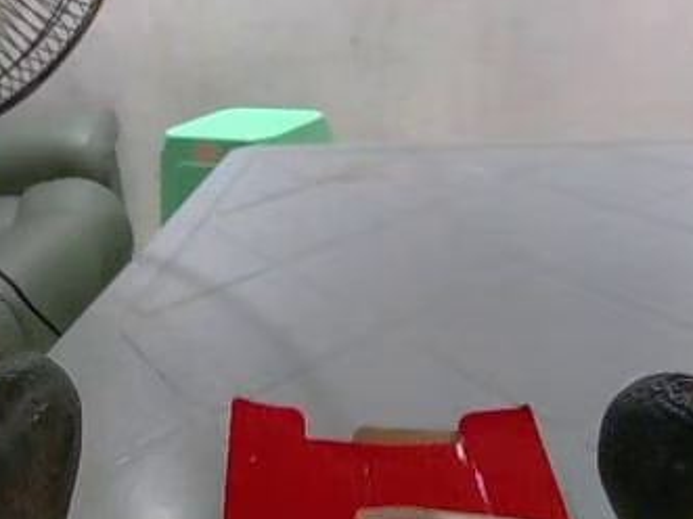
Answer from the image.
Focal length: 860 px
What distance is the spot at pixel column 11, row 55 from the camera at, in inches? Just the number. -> 24.9
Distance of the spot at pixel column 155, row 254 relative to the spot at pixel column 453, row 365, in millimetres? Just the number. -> 237
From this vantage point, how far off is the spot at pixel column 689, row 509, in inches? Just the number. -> 3.4
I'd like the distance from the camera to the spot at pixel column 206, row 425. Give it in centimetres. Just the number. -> 35.0
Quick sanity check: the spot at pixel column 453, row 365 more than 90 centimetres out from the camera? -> no
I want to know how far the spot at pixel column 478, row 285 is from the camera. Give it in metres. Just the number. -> 0.482
